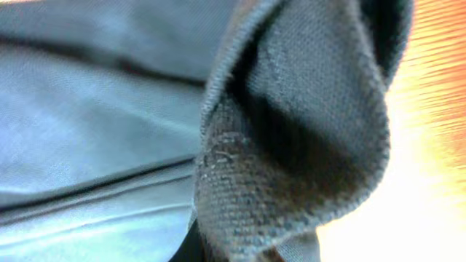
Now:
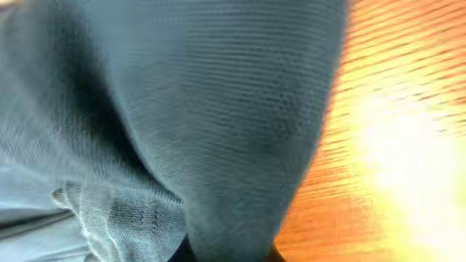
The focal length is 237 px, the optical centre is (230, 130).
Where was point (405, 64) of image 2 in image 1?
[450, 45]
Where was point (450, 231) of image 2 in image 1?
[442, 173]
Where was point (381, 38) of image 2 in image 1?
[442, 24]
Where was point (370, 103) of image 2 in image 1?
[422, 72]
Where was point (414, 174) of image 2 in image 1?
[433, 128]
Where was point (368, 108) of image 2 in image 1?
[420, 75]
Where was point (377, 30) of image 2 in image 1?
[441, 18]
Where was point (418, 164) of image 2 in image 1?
[437, 120]
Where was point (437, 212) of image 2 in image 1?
[438, 158]
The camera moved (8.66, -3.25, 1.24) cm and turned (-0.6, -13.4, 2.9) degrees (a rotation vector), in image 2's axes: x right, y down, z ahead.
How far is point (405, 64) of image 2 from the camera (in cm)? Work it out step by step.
In image 1: (450, 45)
Lens distortion: small
With the camera's turn undone = (450, 45) rotated by (0.6, 13.4, -2.9) degrees = (580, -2)
Shift in x = 580 - 405 = 175 px
Pixels from centre = 580 - 230 = 350 px
Depth = (focal length * move right - pixels from centre * move ahead) / shift = (237 * 8.66 - 350 * 1.24) / 175 = (2052.42 - 434) / 175 = 1618.42 / 175 = 9.2 cm
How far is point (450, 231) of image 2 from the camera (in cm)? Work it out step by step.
In image 1: (442, 173)
Lens distortion: small
With the camera's turn undone = (442, 173) rotated by (0.6, 13.4, -2.9) degrees = (573, 167)
Shift in x = 573 - 450 = 123 px
Pixels from centre = 573 - 230 = 343 px
Depth = (focal length * move right - pixels from centre * move ahead) / shift = (237 * 8.66 - 343 * 1.24) / 123 = (2052.42 - 425.32) / 123 = 1627.1 / 123 = 13.2 cm
